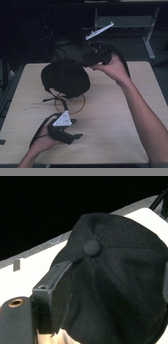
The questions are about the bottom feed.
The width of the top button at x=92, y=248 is 1.5 cm.
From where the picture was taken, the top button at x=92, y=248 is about 14.3 cm away.
